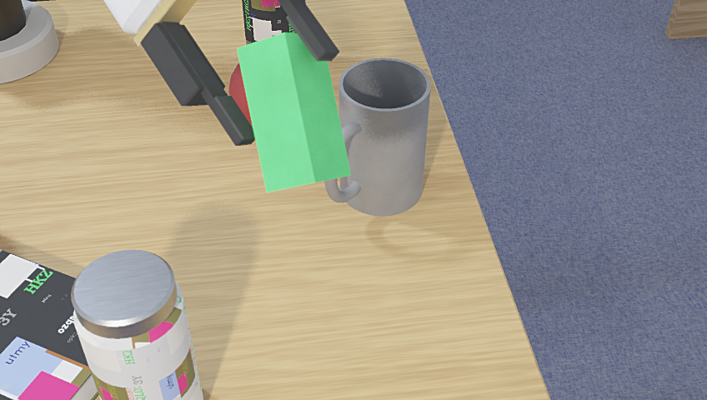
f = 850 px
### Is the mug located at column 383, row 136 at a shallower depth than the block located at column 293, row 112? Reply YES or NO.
NO

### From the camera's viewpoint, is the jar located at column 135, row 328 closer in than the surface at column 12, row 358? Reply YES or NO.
YES

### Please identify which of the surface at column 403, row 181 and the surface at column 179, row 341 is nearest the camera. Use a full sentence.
Between the surface at column 403, row 181 and the surface at column 179, row 341, the one more in the foreground is the surface at column 179, row 341.

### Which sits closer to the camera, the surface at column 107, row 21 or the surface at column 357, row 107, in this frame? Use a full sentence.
Of the surface at column 107, row 21 and the surface at column 357, row 107, the shallower in depth is the surface at column 357, row 107.

